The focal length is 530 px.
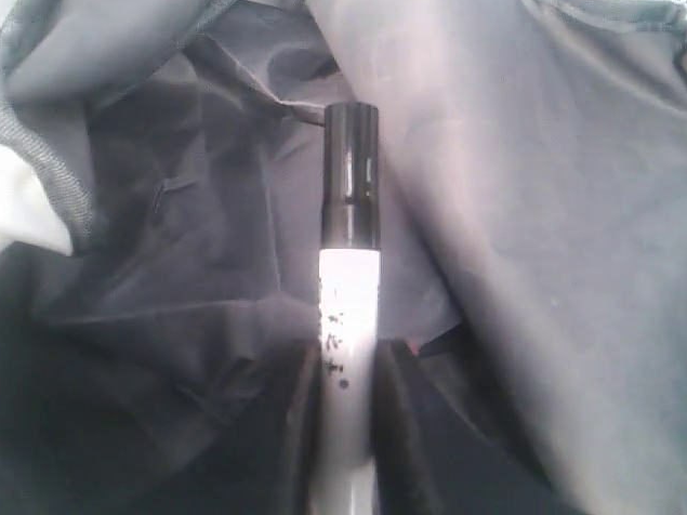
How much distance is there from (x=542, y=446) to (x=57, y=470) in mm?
159

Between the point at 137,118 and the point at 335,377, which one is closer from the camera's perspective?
the point at 335,377

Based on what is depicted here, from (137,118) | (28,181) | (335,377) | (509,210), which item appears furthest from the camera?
(137,118)

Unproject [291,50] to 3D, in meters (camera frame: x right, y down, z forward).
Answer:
(-0.023, -0.091, 0.230)

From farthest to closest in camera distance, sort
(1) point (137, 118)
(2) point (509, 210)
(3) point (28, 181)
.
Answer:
(1) point (137, 118)
(2) point (509, 210)
(3) point (28, 181)

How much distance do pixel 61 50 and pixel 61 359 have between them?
0.110 metres

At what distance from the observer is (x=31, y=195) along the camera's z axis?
0.438 ft

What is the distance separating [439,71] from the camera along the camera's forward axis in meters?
0.177

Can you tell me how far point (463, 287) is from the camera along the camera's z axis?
0.168m

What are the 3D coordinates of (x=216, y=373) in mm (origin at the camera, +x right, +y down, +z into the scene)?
(-44, 41, 189)

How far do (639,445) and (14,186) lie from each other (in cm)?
17.6

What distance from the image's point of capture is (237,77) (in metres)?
0.225

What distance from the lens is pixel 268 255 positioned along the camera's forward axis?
0.670ft

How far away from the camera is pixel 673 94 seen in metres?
0.199

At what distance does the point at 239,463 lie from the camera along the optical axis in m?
0.072

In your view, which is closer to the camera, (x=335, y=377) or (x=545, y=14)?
(x=335, y=377)

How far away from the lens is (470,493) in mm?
66

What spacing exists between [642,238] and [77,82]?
179 mm

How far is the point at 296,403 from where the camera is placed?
88 mm

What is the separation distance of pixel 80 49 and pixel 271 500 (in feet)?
0.467

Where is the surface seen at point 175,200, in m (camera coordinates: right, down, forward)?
(-0.067, -0.023, 0.213)

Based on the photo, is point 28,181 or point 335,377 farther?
point 28,181
